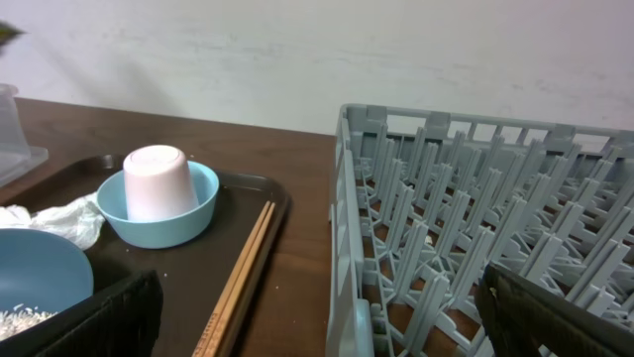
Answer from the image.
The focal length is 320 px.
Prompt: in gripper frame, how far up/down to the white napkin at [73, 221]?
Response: 10.3 cm down.

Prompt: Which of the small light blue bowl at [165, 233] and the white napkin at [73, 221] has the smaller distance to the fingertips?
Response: The small light blue bowl.

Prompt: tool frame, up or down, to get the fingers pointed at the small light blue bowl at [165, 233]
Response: Down.

